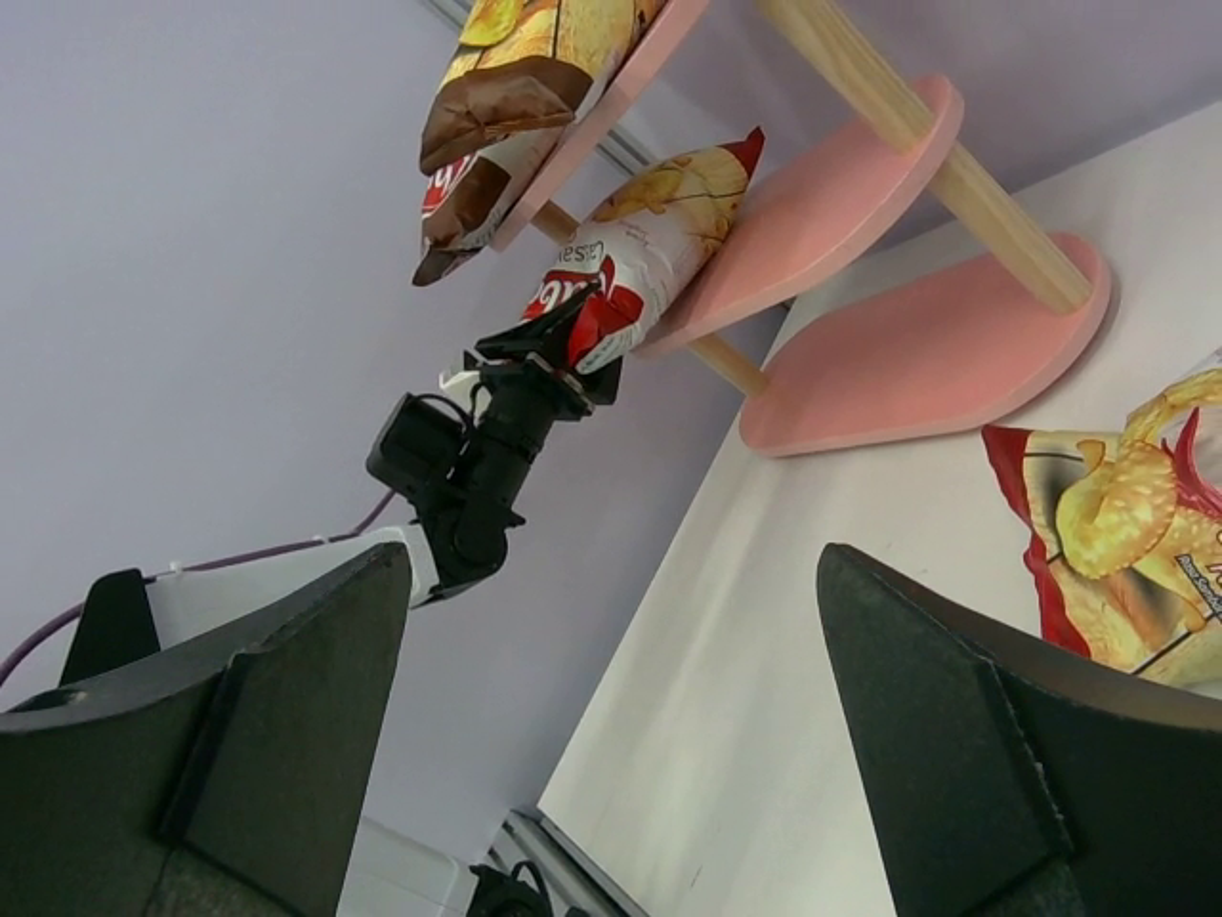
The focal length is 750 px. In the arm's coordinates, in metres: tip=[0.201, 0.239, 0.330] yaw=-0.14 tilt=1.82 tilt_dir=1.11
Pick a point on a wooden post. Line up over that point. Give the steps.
Wooden post: pixel (816, 27)
Spot straight below the gripper: below the picture
Gap right in the picture ≈ 0.164 m
Gap up in the picture ≈ 0.364 m
Picture right, in the arm's axes = (cos(yaw), sin(yaw)) = (cos(-0.14), sin(-0.14)) = (0.990, -0.140)
Picture up, in the arm's axes = (-sin(yaw), cos(yaw)) = (0.140, 0.990)
Move = gap right × picture right + gap up × picture up = 0.164 × (0.990, -0.140) + 0.364 × (0.140, 0.990) = (0.213, 0.337) m
New position = tip + move = (0.201, 0.239) + (0.213, 0.337) = (0.414, 0.576) m
Length of the move = √(0.213² + 0.337²) = 0.399 m
Lined up before the move (within 0.02 m)? 0.399 ≥ 0.02, so no
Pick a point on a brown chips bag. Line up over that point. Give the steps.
Brown chips bag: pixel (531, 65)
Spot straight below the gripper: below the picture
Gap right in the picture ≈ 0.049 m
Gap up in the picture ≈ 0.349 m
Picture right, in the arm's axes = (cos(yaw), sin(yaw)) = (cos(-0.14), sin(-0.14)) = (0.990, -0.140)
Picture up, in the arm's axes = (-sin(yaw), cos(yaw)) = (0.140, 0.990)
Move = gap right × picture right + gap up × picture up = 0.049 × (0.990, -0.140) + 0.349 × (0.140, 0.990) = (0.097, 0.339) m
New position = tip + move = (0.201, 0.239) + (0.097, 0.339) = (0.298, 0.578) m
Length of the move = √(0.097² + 0.339²) = 0.353 m
Lined up before the move (within 0.02 m)? 0.353 ≥ 0.02, so no
